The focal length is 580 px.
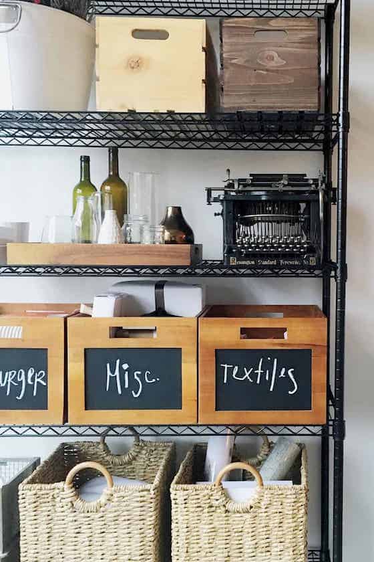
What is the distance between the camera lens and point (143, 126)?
1693 millimetres

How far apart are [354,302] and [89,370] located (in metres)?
0.90

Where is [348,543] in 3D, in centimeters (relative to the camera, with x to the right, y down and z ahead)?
(54, 88, 193)

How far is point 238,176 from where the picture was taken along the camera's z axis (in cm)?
188

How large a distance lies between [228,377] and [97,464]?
40cm

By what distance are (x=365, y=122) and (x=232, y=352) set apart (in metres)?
0.90

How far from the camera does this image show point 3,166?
1884 mm

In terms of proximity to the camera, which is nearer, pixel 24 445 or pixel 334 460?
pixel 334 460

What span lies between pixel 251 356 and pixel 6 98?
94 centimetres

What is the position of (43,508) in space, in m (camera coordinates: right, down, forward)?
(-0.37, 0.59, 1.50)

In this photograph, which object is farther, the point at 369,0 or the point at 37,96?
the point at 369,0

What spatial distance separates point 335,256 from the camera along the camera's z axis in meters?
1.88

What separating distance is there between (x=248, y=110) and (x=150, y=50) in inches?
11.8

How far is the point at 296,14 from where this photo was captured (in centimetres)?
184

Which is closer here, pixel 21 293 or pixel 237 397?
pixel 237 397

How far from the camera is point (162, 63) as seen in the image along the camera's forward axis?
4.94ft

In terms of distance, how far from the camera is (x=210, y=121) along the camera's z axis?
153 centimetres

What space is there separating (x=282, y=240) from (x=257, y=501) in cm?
67

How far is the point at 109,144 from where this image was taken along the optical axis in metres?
1.87

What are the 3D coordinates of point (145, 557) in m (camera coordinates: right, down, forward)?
(-0.11, 0.71, 1.49)

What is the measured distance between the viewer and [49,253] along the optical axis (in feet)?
5.05
